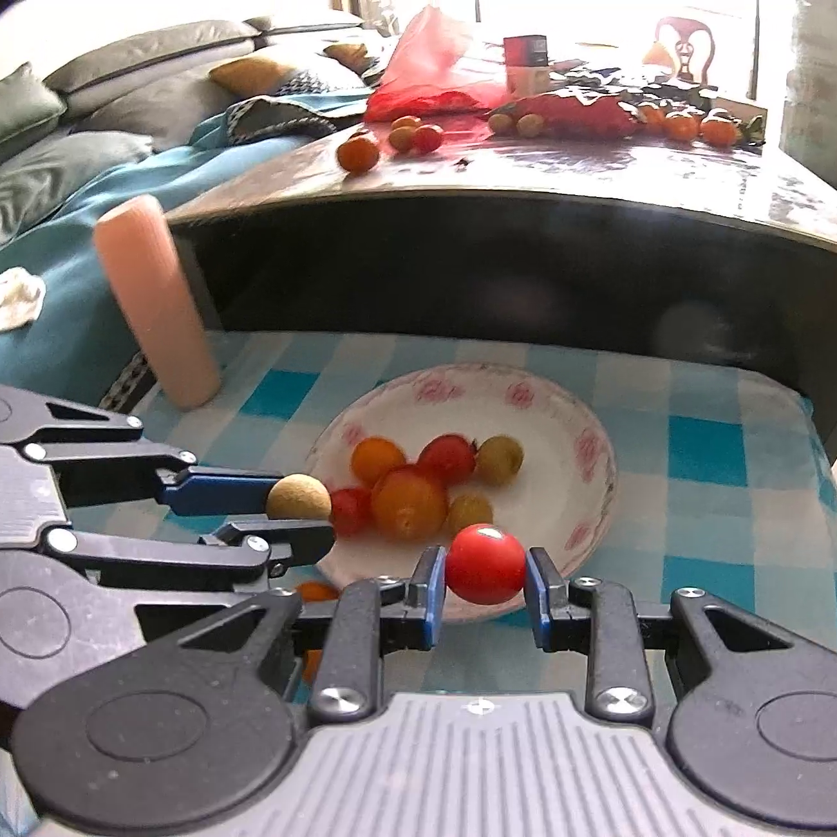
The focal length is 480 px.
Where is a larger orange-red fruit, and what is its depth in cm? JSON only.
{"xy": [410, 503], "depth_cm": 24.9}
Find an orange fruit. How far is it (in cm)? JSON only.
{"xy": [378, 459], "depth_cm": 27.8}
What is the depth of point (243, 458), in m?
0.336
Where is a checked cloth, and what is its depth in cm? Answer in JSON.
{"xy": [703, 451], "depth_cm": 29.9}
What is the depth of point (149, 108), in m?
0.751
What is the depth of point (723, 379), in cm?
33.3
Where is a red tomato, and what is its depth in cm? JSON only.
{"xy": [485, 564], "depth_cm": 13.5}
